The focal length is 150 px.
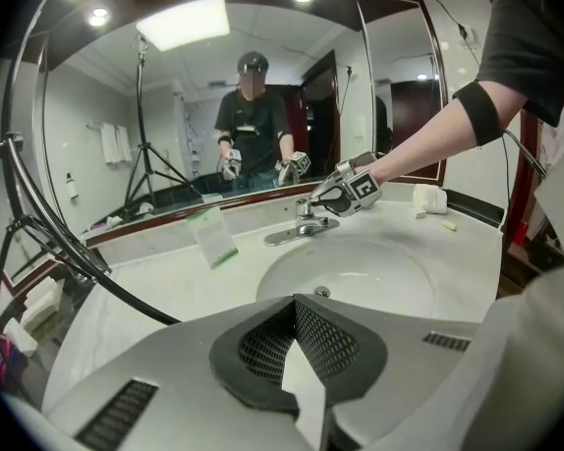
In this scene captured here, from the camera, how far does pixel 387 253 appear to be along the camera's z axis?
0.386 meters

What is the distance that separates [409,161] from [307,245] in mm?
337

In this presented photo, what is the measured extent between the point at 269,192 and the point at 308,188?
14.4 centimetres

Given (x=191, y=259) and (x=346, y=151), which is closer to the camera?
(x=191, y=259)

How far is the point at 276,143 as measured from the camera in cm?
107.3

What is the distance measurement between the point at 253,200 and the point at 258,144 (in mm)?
767

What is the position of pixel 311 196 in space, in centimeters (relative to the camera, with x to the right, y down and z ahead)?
(8.1, -8.0, 39.2)

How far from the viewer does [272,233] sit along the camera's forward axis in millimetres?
499

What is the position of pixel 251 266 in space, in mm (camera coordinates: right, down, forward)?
(-78, 104, 365)

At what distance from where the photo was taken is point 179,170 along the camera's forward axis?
1464mm

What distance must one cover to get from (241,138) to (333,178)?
924mm

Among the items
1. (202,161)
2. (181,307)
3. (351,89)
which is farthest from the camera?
(202,161)

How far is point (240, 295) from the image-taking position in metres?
0.289

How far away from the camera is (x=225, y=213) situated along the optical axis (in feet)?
1.532

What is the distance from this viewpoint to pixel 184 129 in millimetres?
1529

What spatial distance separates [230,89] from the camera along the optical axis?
152.3cm

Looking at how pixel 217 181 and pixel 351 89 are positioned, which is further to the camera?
pixel 217 181

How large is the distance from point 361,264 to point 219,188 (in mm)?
2254

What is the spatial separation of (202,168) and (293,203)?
2030mm

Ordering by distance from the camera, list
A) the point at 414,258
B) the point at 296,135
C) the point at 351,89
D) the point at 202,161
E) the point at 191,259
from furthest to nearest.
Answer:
the point at 202,161 > the point at 296,135 > the point at 351,89 > the point at 191,259 > the point at 414,258

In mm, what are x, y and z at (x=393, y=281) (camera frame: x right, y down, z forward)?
(305, 158, 335)

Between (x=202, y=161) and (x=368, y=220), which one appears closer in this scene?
(x=368, y=220)

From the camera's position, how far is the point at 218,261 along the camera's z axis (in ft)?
1.235
